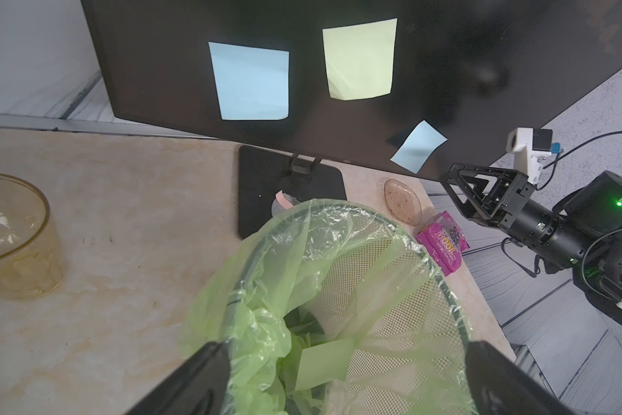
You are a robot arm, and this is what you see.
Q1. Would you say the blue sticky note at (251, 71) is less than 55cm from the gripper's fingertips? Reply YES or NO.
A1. YES

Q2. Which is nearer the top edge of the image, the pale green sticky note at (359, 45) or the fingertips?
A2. the pale green sticky note at (359, 45)

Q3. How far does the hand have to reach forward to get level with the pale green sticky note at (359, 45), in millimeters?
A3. approximately 235mm

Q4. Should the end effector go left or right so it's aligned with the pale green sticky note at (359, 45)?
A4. right

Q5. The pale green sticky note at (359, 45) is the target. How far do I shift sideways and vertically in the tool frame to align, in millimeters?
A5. right by 24mm; up by 102mm

